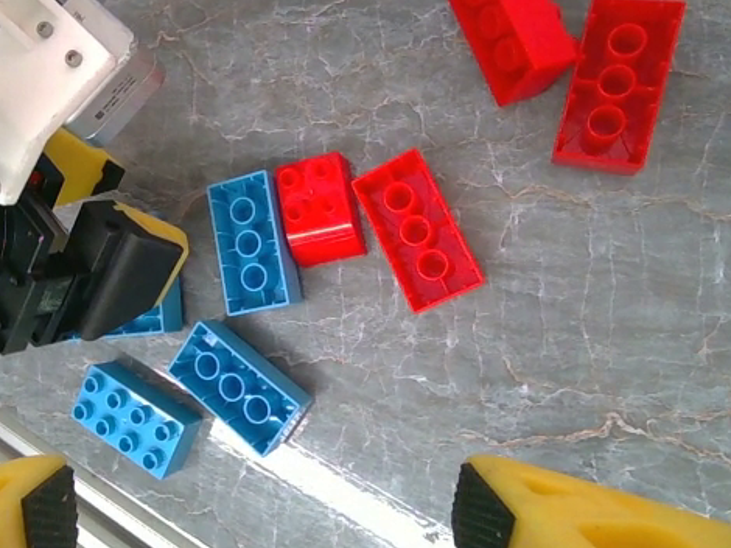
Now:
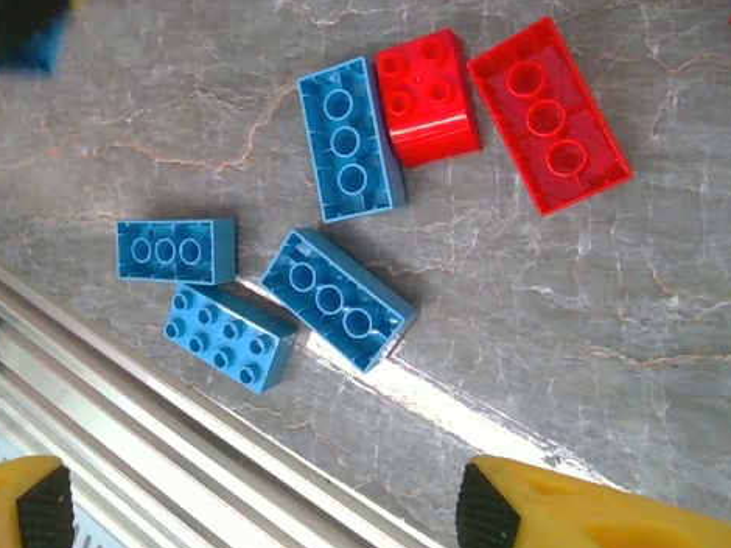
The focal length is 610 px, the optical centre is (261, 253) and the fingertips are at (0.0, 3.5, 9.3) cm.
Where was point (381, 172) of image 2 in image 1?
[279, 272]
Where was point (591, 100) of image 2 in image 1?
[451, 217]
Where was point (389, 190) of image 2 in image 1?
[286, 288]
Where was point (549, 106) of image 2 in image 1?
[418, 221]
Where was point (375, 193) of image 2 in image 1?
[274, 290]
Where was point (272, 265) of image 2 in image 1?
[180, 354]
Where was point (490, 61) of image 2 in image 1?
[371, 180]
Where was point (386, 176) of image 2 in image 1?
[284, 275]
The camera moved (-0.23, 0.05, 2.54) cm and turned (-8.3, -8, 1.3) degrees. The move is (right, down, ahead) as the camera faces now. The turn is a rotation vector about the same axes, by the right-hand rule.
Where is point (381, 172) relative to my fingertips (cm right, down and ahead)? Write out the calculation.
Same point in image 1: (279, 272)
Lens distortion: small
With the camera's turn undone = (279, 272) rotated by (8.3, 8, -1.3) degrees = (365, 181)
Disparity in x = 365 − 381 = -16 px
Pixels from centre = 365 − 261 = 104 px
Depth = (focal length × move right − pixels from centre × move ahead) ÷ disparity = (610 × (-0.23) − 104 × 2.54) ÷ (-16) = (-140.3 − 264.16) ÷ (-16) = -404.46 ÷ (-16) = 25.3 cm
Right of the camera = (x − centre x) × depth ÷ focal length = (381 − 261) × 25.3 ÷ 610 = 5.0 cm
Down from the camera = (y − centre y) × depth ÷ focal length = (172 − 253) × 25.3 ÷ 610 = -3.4 cm
Offset = (right, down, depth) − fingertips = (5.0, -3.4, 25.3) − (0.0, 3.5, 9.3) = (5.0, -6.9, 16.0) cm
Between the fingers? no
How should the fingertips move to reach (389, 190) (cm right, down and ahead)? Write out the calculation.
Same point in image 1: (286, 288)
Lens distortion: small
With the camera's turn undone = (286, 288) rotated by (8.3, 8, -1.3) degrees = (372, 198)
Disparity in x = 372 − 389 = -17 px
Pixels from centre = 372 − 261 = 111 px
Depth = (focal length × move right − pixels from centre × move ahead) ÷ disparity = (610 × (-0.23) − 111 × 2.54) ÷ (-17) = (-140.3 − 281.94) ÷ (-17) = -422.24 ÷ (-17) = 24.8 cm
Right of the camera = (x − centre x) × depth ÷ focal length = (389 − 261) × 24.8 ÷ 610 = 5.2 cm
Down from the camera = (y − centre y) × depth ÷ focal length = (190 − 253) × 24.8 ÷ 610 = -2.6 cm
Offset = (right, down, depth) − fingertips = (5.2, -2.6, 24.8) − (0.0, 3.5, 9.3) = (5.2, -6.1, 15.5) cm
Between the fingers? no
